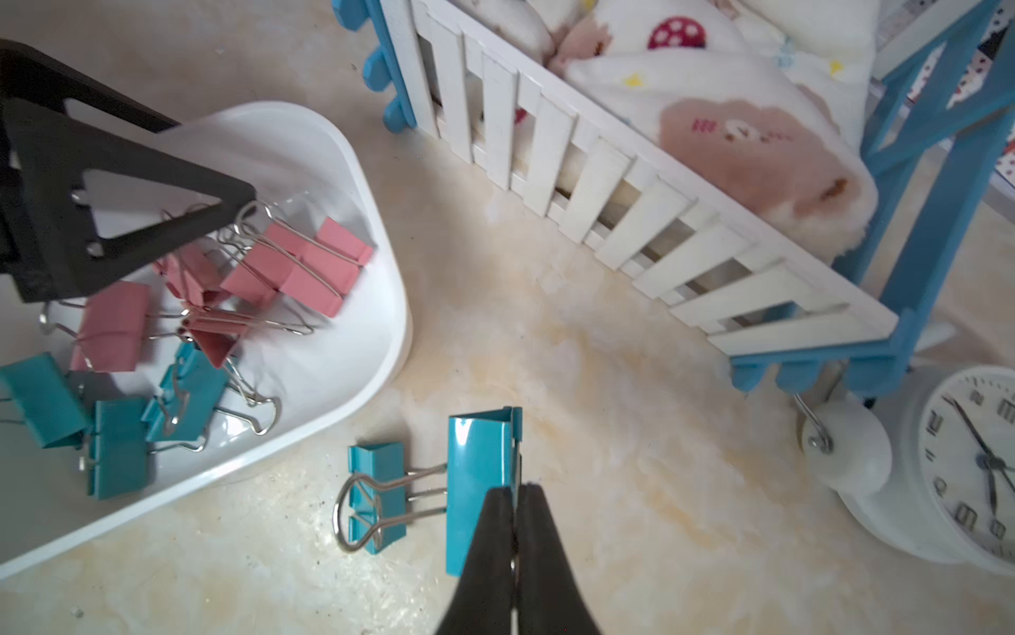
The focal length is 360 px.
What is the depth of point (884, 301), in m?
0.165
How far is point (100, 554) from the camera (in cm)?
20.8
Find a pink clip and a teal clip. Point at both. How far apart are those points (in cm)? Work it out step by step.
Pink clip: pixel (192, 274), depth ≈ 21.5 cm
Teal clip: pixel (177, 413), depth ≈ 20.0 cm
Offset in the image plane ≈ 7.5 cm
Depth offset = 21.5 - 20.0 = 1.5 cm
Distance = sqrt(offset in the image plane^2 + depth offset^2) = sqrt(7.5^2 + 1.5^2) = 7.6 cm
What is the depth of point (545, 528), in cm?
7.9
